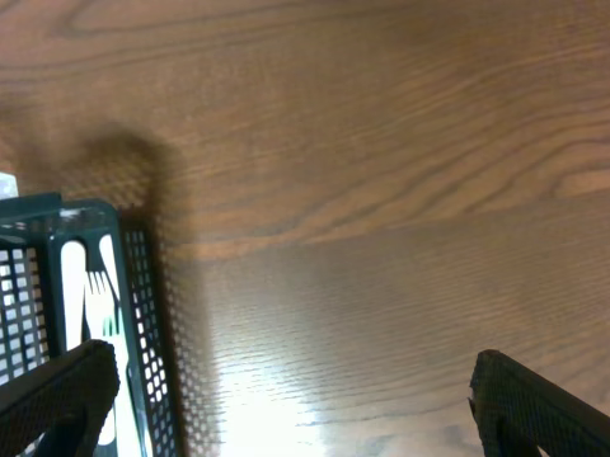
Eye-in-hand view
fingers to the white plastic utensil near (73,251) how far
0.351 m in a straight line.
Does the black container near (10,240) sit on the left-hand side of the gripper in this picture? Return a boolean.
True
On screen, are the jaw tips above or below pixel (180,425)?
The jaw tips appear above pixel (180,425) in the 2D image.
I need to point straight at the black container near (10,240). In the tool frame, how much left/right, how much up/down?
To center the black container near (10,240) on the tool axis, the gripper moves 0.237 m to the left and 0.082 m down.
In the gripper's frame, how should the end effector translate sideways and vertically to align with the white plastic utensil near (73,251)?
Move the gripper 0.204 m to the left and 0.109 m down.
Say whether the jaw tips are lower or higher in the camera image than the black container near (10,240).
In the camera image, the jaw tips appear lower than the black container near (10,240).
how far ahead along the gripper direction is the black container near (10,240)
Approx. 0.234 m.
